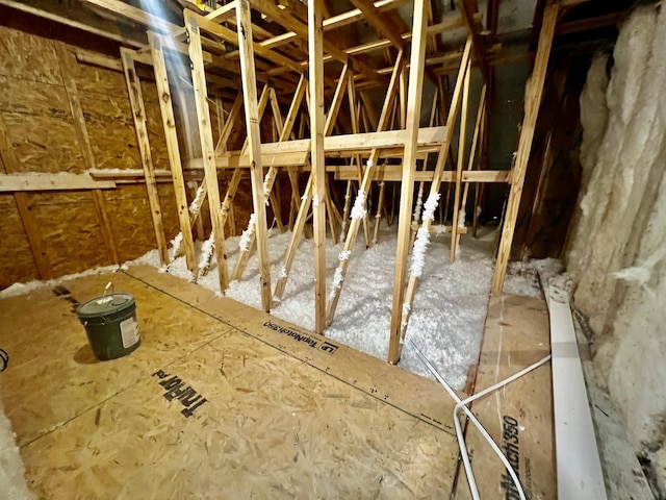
Q1. How far into the scene is the black plastic bucket, counting from the camera?
(A) 0.76m
(B) 1.53m
A1. B

Q2. Please, the length of the bucket lid?
(A) 0.16m
(B) 0.57m
(C) 0.30m
A2. C

Q3. From this photo, how wide is the black plastic bucket?
(A) 0.99m
(B) 0.31m
(C) 0.56m
A3. B

Q4. Depth estimate for the bucket lid, please.
(A) 0.87m
(B) 1.57m
A4. B

